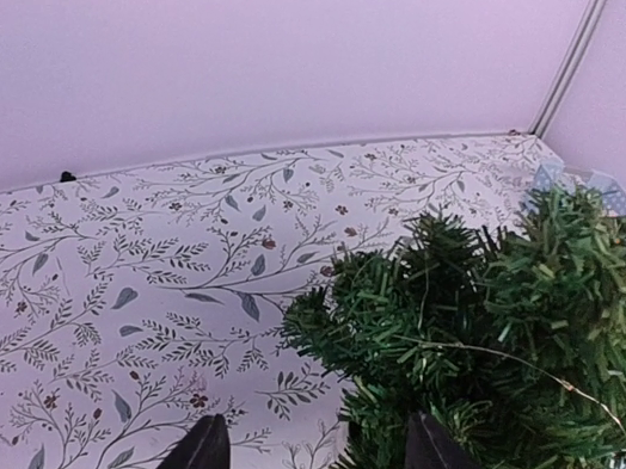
[request] In this image, which is closer: the point at (421, 56) or the point at (391, 316)?
[reply] the point at (391, 316)
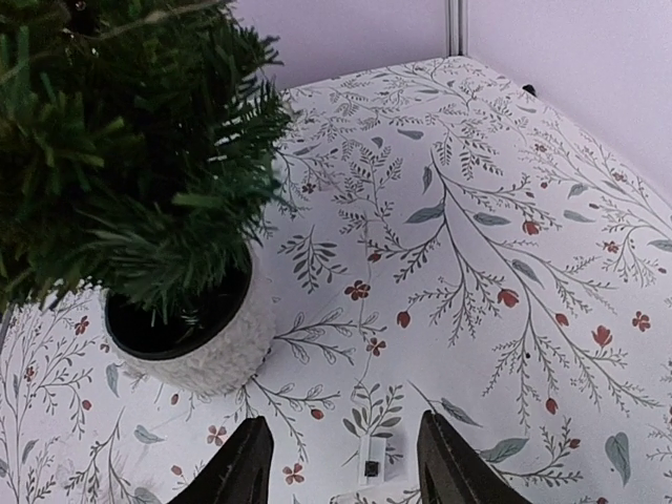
[request] In this image, which is closer: the point at (573, 237) or the point at (537, 484)?
[reply] the point at (537, 484)
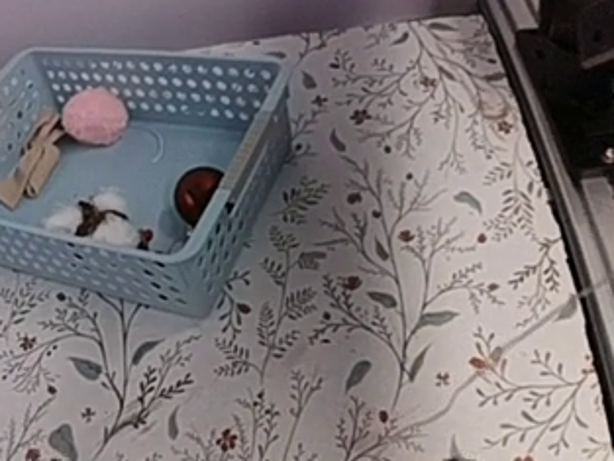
[request] In this image, which is closer: the point at (312, 167) or the point at (99, 446)?
[reply] the point at (99, 446)
